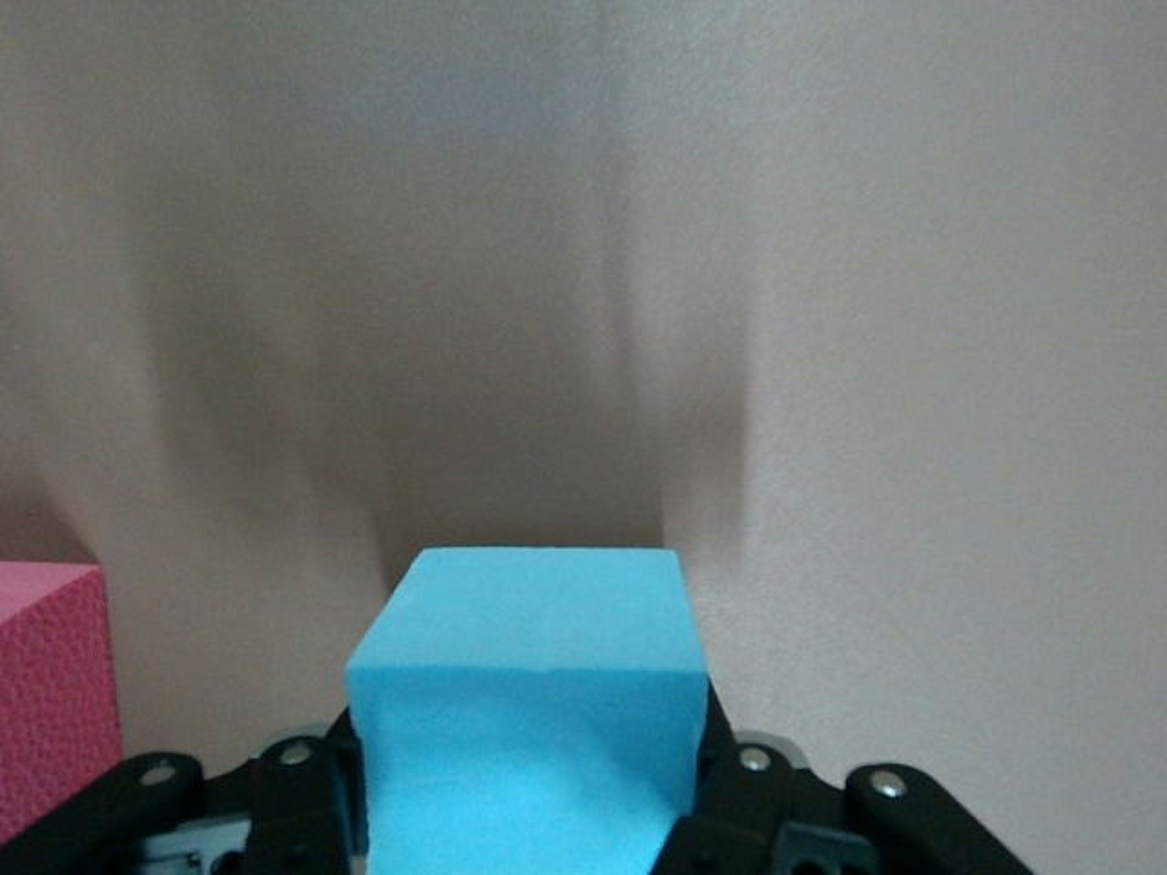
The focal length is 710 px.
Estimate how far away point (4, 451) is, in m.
0.177
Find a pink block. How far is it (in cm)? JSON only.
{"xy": [59, 702], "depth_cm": 17.1}
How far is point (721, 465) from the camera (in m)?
0.176
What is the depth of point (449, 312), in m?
0.169
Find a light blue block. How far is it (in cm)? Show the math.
Position in the image: (529, 684)
Opposite edges: (352, 711), (704, 711)
Span in the image = 704 - 352 = 352 px
Actual span ≈ 6.0 cm
Depth = focal length · actual span / span in the image = 710 · 6.0 / 352 = 12.1 cm
